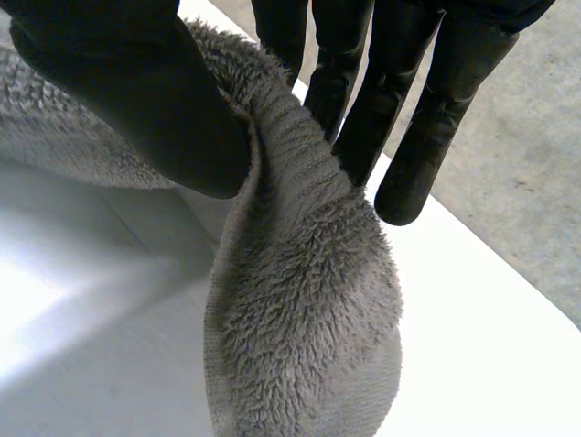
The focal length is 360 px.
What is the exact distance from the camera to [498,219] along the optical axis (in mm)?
607

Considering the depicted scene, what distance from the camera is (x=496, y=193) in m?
0.598

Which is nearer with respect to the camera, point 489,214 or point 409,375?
point 409,375

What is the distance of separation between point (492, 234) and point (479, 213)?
0.138 ft

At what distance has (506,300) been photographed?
537mm

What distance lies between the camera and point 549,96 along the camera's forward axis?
1.739 ft

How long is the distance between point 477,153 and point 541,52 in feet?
0.535

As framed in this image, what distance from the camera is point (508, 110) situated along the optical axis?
0.559 meters

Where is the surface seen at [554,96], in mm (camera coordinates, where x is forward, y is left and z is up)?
(527, -388, 179)

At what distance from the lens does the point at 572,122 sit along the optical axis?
1.725ft

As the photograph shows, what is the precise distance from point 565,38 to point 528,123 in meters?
0.118

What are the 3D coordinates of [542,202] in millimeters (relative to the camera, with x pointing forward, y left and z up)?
(570, -400, 26)

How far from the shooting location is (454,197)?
63.0 cm

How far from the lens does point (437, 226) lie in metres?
0.574

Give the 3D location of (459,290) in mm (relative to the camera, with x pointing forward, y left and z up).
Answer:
(497, -233, -100)

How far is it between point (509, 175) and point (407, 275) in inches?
10.93

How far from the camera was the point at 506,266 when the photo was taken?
0.604 m

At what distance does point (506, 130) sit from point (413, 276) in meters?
0.300

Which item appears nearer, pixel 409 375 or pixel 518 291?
pixel 409 375

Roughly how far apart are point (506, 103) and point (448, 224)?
0.208 metres

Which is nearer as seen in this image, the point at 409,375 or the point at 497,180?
the point at 409,375
